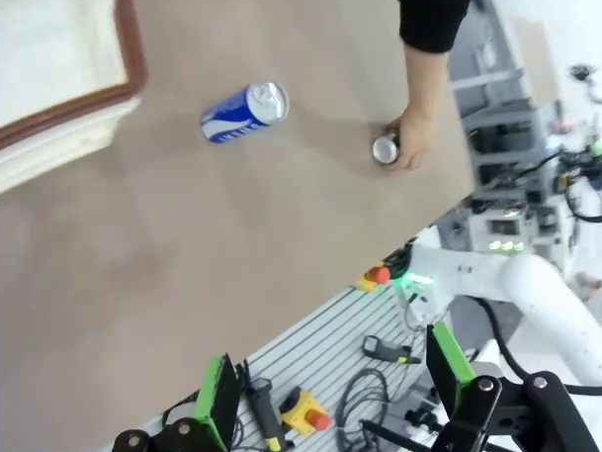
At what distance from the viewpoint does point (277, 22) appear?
0.517m

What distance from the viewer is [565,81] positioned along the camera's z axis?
114.79 inches

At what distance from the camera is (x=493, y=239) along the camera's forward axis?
8.684ft

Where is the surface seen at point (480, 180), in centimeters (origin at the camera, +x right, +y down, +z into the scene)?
(143.6, -36.8, 259.9)

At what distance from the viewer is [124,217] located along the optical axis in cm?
39.8

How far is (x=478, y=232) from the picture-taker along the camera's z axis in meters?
2.734

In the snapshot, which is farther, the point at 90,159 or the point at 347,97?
the point at 347,97

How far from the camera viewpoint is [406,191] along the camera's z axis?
2.368ft

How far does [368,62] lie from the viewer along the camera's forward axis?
2.117ft

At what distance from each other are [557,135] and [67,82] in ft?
9.212

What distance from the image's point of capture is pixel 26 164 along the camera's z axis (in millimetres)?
269

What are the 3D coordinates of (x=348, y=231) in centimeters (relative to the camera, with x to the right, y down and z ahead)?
(8.3, 1.0, 62.0)

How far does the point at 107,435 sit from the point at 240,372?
0.303 metres

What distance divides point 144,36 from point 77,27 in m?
0.095

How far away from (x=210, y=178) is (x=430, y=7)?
386 millimetres

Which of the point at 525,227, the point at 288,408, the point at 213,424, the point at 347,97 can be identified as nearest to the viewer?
the point at 213,424

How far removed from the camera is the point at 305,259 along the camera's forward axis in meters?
0.565

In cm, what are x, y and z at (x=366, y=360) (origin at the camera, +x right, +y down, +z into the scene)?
(16.6, 34.2, 85.7)

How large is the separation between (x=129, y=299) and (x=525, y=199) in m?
2.596

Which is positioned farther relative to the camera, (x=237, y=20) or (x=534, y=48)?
(x=534, y=48)

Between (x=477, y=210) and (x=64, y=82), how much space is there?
289.1 cm

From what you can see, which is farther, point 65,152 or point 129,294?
point 129,294

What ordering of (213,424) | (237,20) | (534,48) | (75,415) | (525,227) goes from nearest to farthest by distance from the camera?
(213,424) < (75,415) < (237,20) < (534,48) < (525,227)
